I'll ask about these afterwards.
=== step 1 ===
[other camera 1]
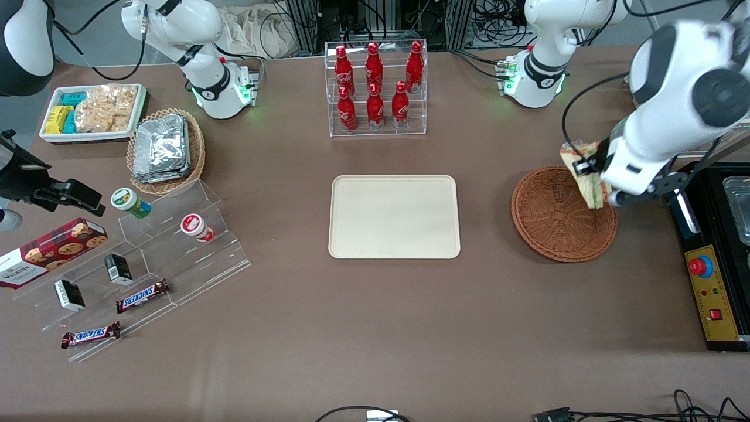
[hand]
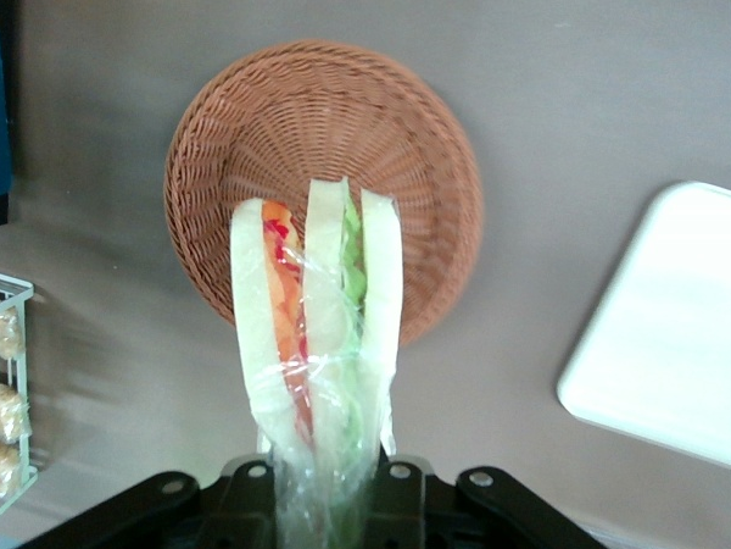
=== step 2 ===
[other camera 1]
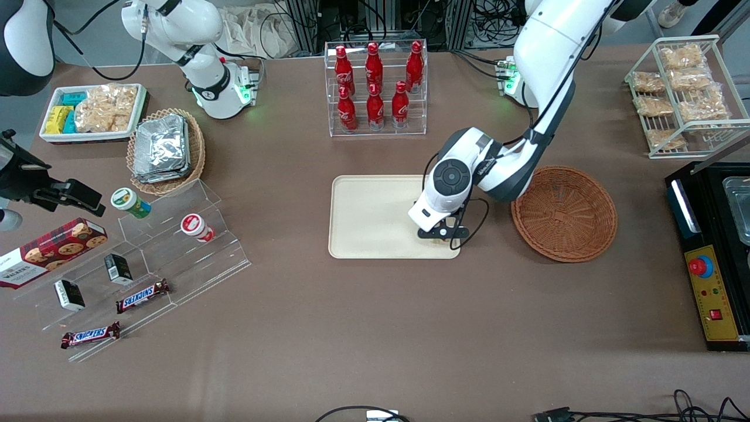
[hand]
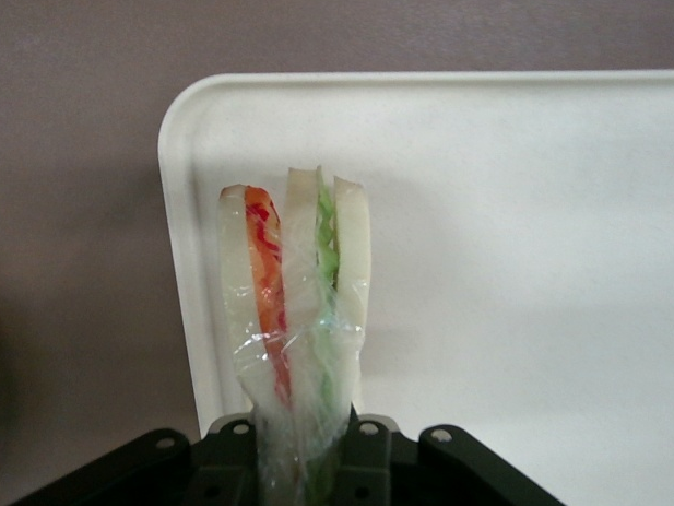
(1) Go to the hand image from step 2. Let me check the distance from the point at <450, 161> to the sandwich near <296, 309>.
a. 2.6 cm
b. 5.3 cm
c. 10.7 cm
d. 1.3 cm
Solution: c. 10.7 cm
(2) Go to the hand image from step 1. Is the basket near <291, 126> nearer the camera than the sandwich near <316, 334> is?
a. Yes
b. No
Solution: b. No
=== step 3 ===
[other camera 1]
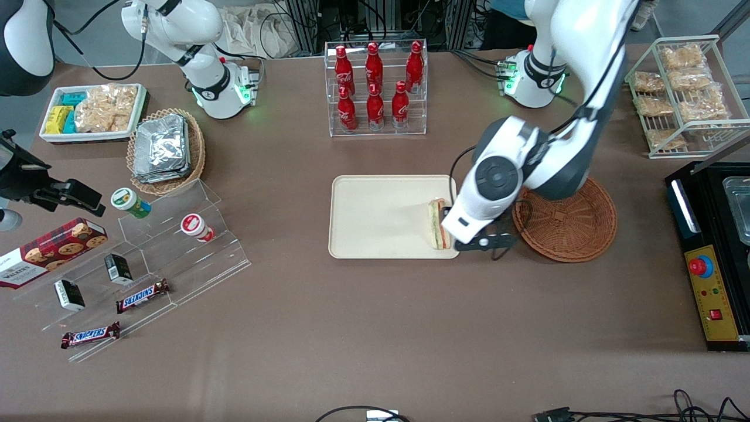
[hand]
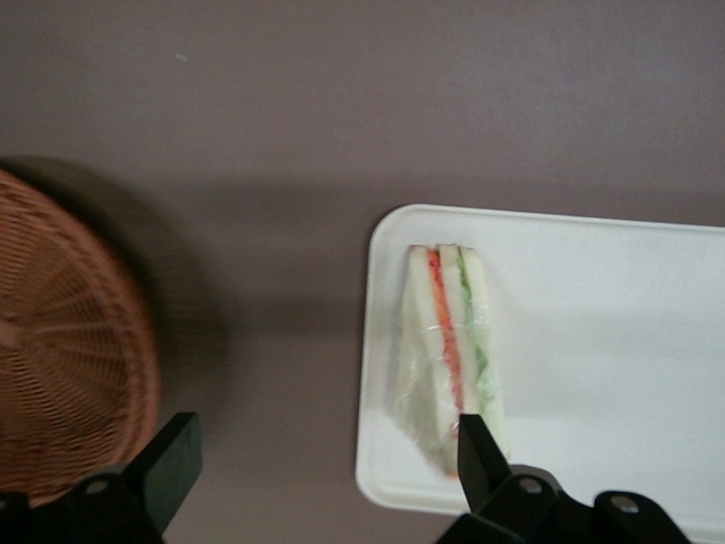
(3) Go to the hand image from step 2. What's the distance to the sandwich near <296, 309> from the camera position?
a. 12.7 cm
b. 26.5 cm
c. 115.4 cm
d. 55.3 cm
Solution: a. 12.7 cm
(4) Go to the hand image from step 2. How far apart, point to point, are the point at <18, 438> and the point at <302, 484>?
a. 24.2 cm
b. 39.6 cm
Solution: a. 24.2 cm
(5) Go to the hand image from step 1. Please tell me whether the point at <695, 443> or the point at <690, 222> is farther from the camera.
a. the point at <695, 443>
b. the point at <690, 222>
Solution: a. the point at <695, 443>
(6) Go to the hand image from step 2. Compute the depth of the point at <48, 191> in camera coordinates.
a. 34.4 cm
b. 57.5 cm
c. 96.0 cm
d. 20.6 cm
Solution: d. 20.6 cm
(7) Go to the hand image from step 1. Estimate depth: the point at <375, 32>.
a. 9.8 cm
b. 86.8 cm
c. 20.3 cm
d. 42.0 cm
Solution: d. 42.0 cm
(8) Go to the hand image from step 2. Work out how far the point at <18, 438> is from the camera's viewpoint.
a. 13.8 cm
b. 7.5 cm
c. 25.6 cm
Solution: c. 25.6 cm
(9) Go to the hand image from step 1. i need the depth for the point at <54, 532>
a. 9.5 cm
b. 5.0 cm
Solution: a. 9.5 cm
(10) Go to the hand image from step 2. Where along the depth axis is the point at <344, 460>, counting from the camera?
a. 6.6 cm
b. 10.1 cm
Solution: b. 10.1 cm
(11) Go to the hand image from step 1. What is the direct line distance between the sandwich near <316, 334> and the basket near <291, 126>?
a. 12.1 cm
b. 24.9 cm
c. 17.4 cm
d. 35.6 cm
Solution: d. 35.6 cm
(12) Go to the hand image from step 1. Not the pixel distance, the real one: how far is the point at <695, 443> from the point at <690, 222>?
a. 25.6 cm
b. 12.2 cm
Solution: a. 25.6 cm
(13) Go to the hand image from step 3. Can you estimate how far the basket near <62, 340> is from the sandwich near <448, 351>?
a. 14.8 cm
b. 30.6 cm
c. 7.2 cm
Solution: b. 30.6 cm
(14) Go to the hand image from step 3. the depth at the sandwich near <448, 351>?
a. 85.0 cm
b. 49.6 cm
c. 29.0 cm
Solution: c. 29.0 cm
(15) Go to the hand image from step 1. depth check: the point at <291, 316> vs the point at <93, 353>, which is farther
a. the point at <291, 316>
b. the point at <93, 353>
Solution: b. the point at <93, 353>
